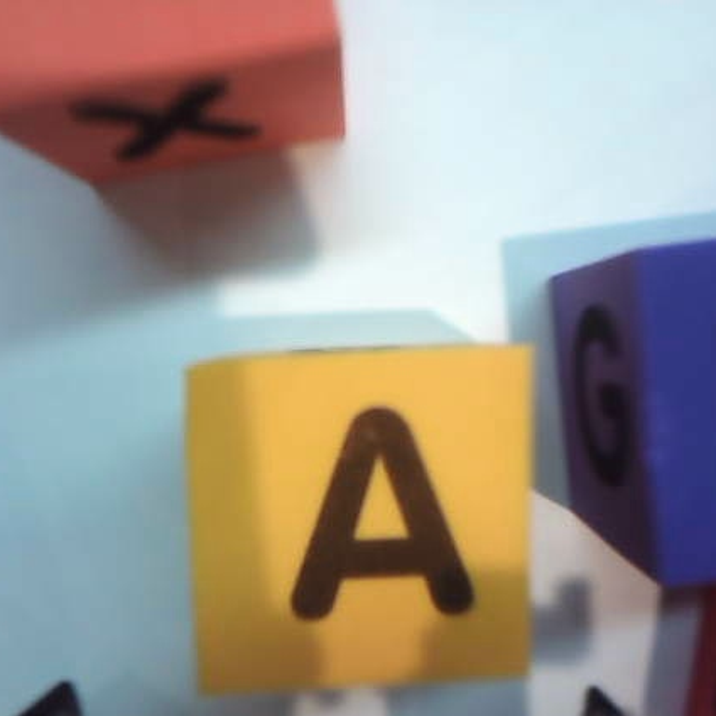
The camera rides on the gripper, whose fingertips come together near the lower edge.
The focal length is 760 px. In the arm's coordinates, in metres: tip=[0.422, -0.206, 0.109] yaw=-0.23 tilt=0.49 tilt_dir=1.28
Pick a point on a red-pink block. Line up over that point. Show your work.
Red-pink block: pixel (119, 88)
Spot straight below the gripper: (334, 663)
Gap right in the image ≈ -0.030 m
Gap up in the image ≈ 0.079 m
Image right, in the arm's axes = (cos(yaw), sin(yaw)) = (cos(-0.23), sin(-0.23)) = (0.974, -0.228)
Image up, in the arm's axes = (-sin(yaw), cos(yaw)) = (0.228, 0.974)
Move = gap right * image right + gap up * image up = -0.030 * (0.974, -0.228) + 0.079 * (0.228, 0.974) = (-0.011, 0.084) m
Goal = tip + move = (0.422, -0.206) + (-0.011, 0.084) = (0.411, -0.122) m
Length of the move = sqrt((-0.011)^2 + 0.084^2) = 0.085 m
Lined up before moving (within 0.02 m)? 0.085 >= 0.02, so no
